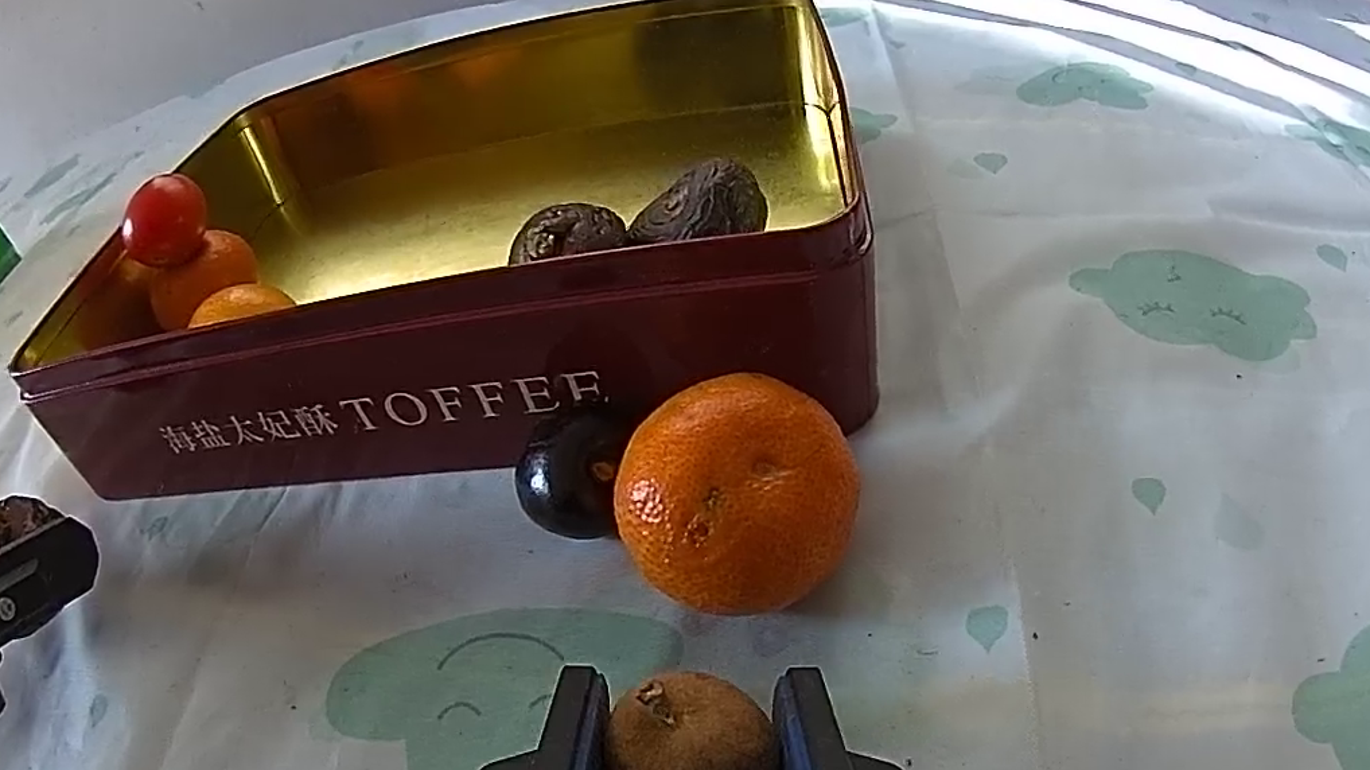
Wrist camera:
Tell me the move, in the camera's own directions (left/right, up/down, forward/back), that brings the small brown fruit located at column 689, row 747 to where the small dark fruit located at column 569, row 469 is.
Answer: left 0.022 m, up 0.036 m, forward 0.055 m
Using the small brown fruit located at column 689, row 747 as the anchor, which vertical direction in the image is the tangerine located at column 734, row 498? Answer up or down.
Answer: up
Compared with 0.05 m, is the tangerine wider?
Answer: no
